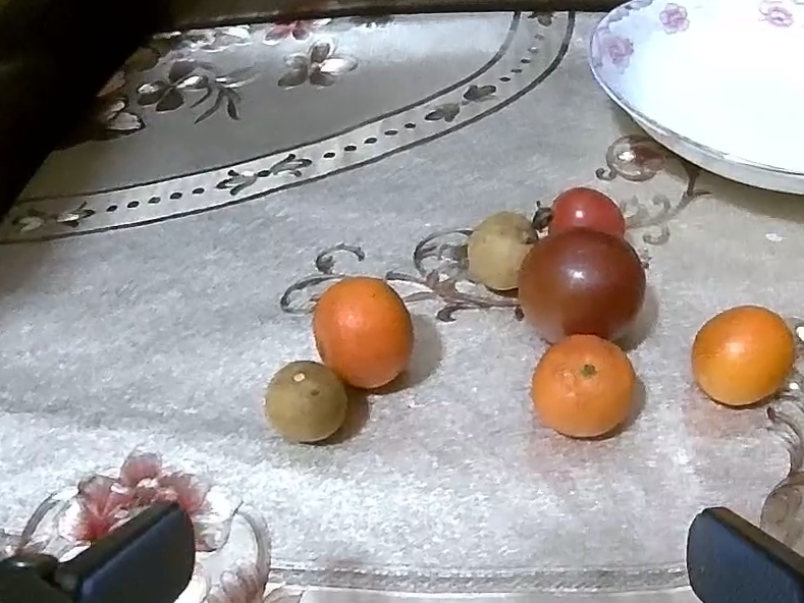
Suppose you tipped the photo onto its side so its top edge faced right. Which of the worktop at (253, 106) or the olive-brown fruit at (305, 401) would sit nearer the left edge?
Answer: The olive-brown fruit
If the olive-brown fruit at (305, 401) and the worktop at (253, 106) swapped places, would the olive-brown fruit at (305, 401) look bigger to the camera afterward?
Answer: No
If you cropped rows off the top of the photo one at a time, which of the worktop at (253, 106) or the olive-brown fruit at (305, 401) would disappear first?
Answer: The worktop
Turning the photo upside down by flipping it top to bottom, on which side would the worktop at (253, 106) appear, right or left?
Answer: Left
